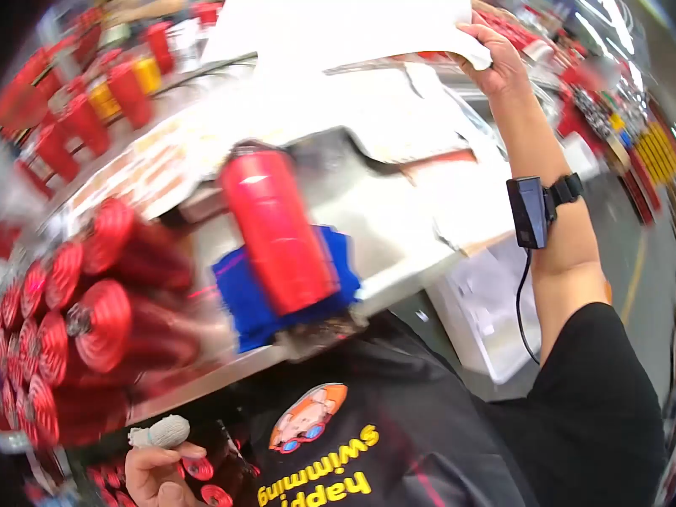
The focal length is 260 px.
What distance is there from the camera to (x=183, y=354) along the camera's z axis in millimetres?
269

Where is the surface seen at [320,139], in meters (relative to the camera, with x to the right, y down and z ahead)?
(-0.030, -0.187, 0.397)

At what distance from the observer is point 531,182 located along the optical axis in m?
0.184

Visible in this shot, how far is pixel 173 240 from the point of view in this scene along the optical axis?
1.109 feet

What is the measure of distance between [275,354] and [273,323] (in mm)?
38

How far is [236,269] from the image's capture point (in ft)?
1.073

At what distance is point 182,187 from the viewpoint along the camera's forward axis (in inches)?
12.52

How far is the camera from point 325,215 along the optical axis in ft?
2.115

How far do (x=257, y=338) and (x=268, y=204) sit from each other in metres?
0.162

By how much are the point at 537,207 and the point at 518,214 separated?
0.021 metres

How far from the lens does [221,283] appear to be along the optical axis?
0.330 metres

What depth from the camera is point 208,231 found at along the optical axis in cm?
35.0

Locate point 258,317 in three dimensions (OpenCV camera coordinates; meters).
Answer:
(-0.100, 0.079, 0.309)

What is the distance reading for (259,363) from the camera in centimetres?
28.9

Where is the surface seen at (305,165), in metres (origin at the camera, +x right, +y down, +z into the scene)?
(-0.054, -0.142, 0.401)
